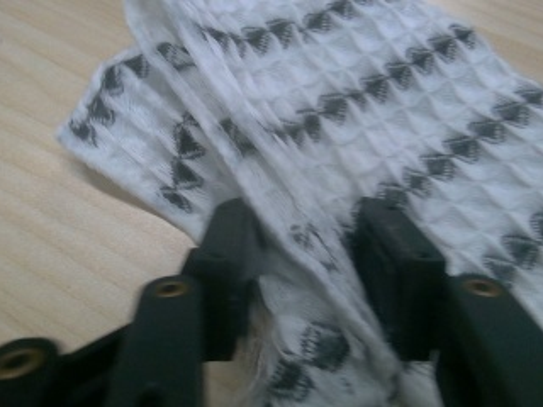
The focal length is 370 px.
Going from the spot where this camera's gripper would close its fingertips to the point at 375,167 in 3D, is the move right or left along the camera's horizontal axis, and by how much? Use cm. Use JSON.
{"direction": "right", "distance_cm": 2.3}

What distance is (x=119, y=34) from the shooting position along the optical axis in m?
0.15

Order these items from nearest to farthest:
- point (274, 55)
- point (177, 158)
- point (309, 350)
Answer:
point (309, 350)
point (177, 158)
point (274, 55)

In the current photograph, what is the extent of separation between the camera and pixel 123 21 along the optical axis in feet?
0.50

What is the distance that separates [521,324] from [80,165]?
123 mm

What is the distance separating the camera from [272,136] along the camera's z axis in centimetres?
11.1

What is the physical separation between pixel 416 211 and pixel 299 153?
0.04 meters

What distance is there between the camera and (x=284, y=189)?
0.10m

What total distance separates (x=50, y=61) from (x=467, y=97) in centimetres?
15.7

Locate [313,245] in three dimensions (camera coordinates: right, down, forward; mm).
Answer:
(11, 11, 95)

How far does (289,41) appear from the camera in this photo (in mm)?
137

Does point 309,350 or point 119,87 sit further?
point 119,87

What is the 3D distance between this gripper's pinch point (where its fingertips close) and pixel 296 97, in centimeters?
4.6

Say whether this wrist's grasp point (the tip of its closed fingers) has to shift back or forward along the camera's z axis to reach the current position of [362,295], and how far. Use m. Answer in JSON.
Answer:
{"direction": "back", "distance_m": 0.023}

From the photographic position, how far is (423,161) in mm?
114

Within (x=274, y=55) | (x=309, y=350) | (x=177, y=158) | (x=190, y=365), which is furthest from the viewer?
(x=274, y=55)

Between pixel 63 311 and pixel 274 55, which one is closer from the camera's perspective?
pixel 63 311

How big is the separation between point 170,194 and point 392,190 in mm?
65

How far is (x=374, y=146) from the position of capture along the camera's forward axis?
0.381 ft

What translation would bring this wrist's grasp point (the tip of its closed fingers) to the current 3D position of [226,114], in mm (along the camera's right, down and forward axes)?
(-22, -36, 1)

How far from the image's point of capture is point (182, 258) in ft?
0.35

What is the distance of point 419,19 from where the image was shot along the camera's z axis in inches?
5.88

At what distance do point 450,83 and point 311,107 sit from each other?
2.14 inches

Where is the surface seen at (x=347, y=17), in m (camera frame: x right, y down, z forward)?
(0.030, -0.073, 0.145)

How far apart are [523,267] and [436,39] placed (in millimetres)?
93

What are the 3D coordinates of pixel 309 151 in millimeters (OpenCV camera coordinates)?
(12, -16, 114)
